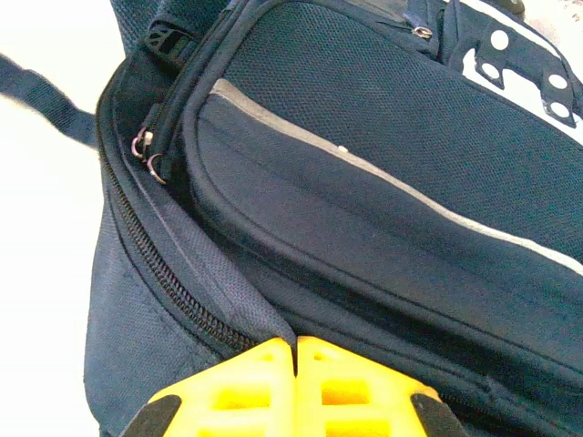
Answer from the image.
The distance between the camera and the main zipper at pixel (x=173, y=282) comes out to 9.7 cm.
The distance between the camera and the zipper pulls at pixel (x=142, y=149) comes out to 11.4 cm.
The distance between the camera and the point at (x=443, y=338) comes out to 11.8 cm.
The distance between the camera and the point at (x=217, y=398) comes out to 6.6 cm.
